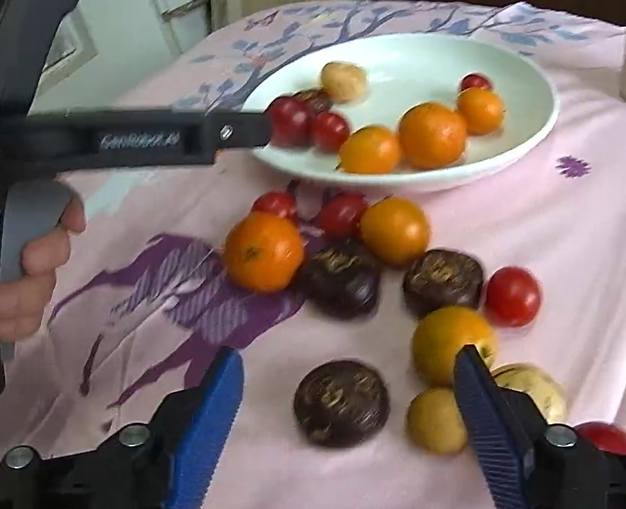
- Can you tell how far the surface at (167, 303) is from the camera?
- 25.9cm
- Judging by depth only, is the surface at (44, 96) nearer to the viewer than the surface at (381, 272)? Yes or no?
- no
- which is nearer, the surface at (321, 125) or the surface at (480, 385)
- the surface at (480, 385)
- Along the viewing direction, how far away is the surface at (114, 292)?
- 27.9cm
